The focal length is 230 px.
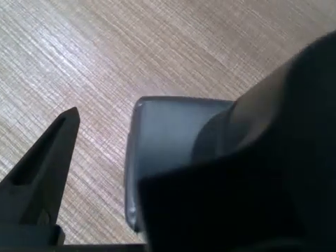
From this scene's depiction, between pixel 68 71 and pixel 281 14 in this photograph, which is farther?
pixel 281 14

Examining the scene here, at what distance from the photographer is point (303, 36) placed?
0.662ft

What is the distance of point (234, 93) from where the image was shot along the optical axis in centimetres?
17.3

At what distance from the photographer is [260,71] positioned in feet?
0.60

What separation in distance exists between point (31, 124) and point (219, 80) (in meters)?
0.13

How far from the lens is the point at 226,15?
7.51 inches

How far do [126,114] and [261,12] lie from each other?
0.479 ft

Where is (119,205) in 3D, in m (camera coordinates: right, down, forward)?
(-0.030, 0.048, 0.136)

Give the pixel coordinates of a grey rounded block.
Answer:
(176, 154)

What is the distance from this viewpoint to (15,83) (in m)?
0.14

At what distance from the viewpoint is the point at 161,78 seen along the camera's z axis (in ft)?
0.54

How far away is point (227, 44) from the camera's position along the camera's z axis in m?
0.18

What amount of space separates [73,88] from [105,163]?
0.181 feet

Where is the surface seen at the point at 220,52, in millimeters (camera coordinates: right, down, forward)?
(40, -56, 180)

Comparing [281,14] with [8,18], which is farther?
[281,14]

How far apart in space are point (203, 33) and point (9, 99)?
0.481 feet

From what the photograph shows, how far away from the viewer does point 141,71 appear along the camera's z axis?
0.16 m
